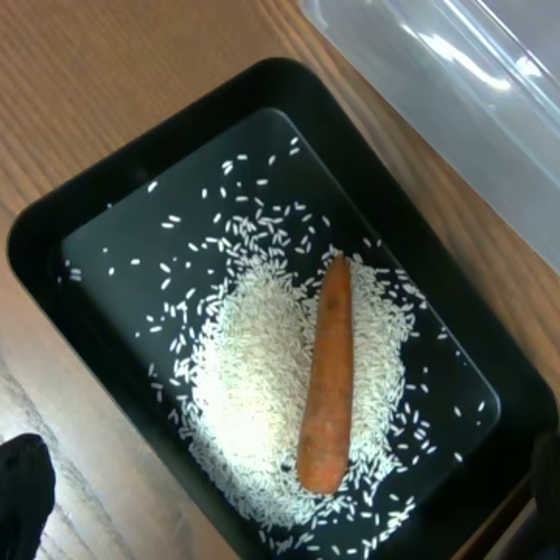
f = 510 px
> Looking at this photo, which direction (right or left) should the gripper shift to avoid the carrot?
A: left
B: right
A
> Direction in the image for moving the carrot to the black tray seen at column 273, row 108? Pick up or down.
A: up
B: down
A
